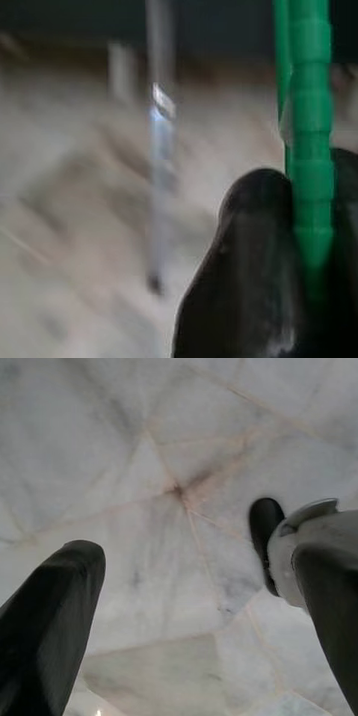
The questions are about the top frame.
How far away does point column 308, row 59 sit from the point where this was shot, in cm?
6.4 cm.
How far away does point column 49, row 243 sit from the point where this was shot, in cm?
105.9 cm.
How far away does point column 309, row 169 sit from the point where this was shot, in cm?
6.4 cm.
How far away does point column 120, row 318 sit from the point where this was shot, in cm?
92.3 cm.
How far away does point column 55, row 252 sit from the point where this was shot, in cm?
104.1 cm.
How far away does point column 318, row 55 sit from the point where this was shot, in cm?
6.4 cm.
